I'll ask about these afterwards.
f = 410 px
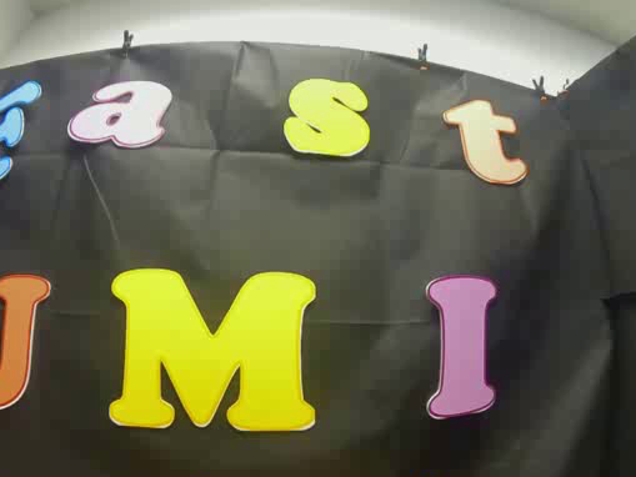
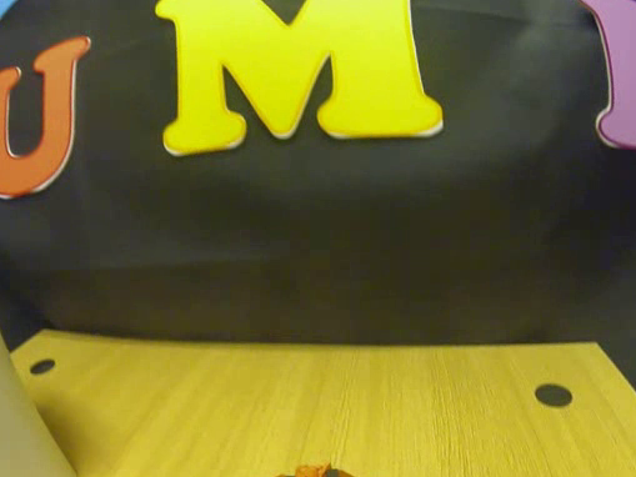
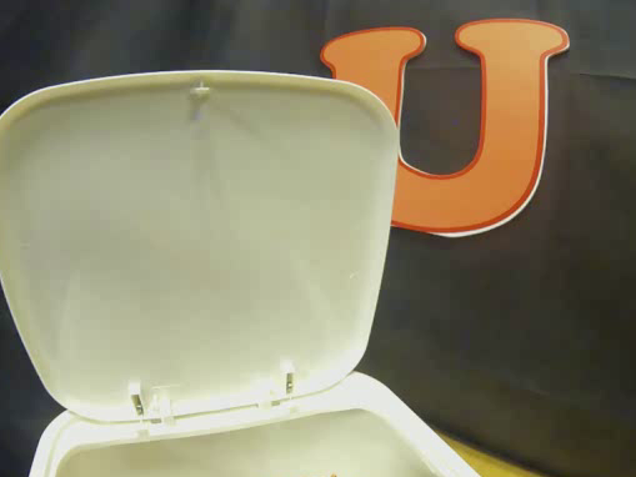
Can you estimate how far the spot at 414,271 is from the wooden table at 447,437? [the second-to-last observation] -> 259 mm
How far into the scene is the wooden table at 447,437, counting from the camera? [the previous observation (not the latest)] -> 395 mm
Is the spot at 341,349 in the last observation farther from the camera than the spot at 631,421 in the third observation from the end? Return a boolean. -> False
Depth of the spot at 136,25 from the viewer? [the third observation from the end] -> 938 mm
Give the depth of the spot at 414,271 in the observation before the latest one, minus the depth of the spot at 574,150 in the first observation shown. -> -465 mm
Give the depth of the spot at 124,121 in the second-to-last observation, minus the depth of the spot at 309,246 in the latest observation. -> 324 mm
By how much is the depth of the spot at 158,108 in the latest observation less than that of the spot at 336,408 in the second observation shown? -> 314 mm
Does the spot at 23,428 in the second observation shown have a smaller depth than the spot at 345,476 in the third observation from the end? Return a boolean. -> True
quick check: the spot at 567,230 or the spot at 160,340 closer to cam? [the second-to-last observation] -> The spot at 567,230
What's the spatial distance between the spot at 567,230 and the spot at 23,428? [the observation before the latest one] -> 709 mm
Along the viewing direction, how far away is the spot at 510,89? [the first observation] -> 1103 mm
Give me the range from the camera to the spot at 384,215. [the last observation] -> 214 mm
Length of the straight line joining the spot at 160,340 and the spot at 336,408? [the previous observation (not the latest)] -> 379 mm
